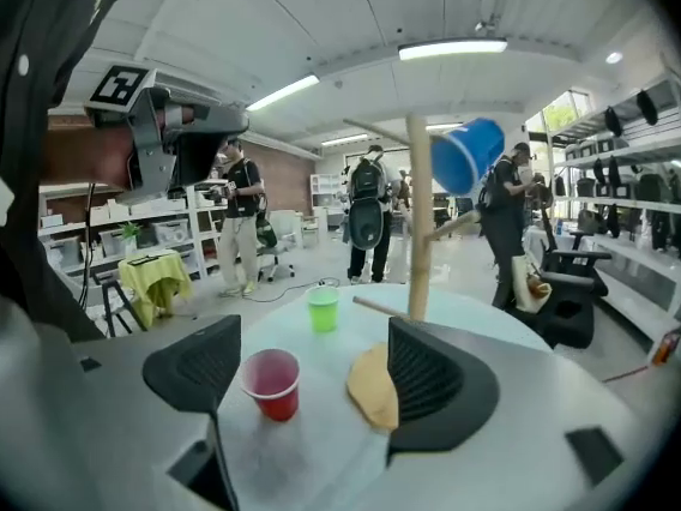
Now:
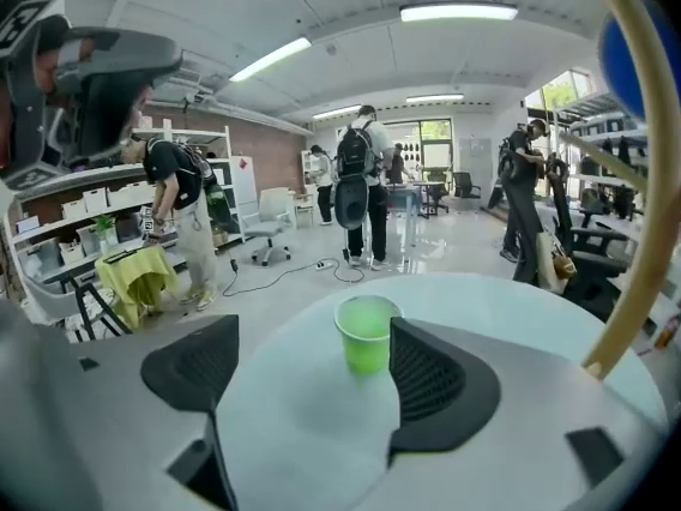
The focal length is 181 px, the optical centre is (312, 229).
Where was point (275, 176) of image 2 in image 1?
[285, 198]
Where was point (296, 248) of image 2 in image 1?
[300, 267]
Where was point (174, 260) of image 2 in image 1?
[188, 269]
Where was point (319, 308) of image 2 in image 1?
[304, 300]
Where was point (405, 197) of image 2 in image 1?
[401, 223]
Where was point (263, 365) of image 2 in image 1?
[264, 326]
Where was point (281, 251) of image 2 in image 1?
[286, 268]
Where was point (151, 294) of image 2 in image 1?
[164, 298]
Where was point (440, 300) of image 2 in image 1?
[387, 300]
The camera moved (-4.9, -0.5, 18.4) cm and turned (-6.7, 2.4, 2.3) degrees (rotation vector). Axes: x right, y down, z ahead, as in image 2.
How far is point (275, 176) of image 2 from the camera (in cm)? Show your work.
Match in image 1: (285, 198)
Lens distortion: small
Without the rotation = (285, 198) rotated by (6.7, -2.4, -2.3) degrees = (275, 177)
Disparity in y = 177 - 176 = 1 px, too small to triangulate
Estimated depth: about 477.4 cm
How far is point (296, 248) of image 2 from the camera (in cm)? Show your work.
Match in image 1: (300, 267)
Lens distortion: small
Without the rotation = (300, 267) rotated by (6.7, -2.4, -2.3) degrees = (294, 246)
Disparity in x = 294 - 296 = -2 px, too small to triangulate
Estimated depth: about 265.6 cm
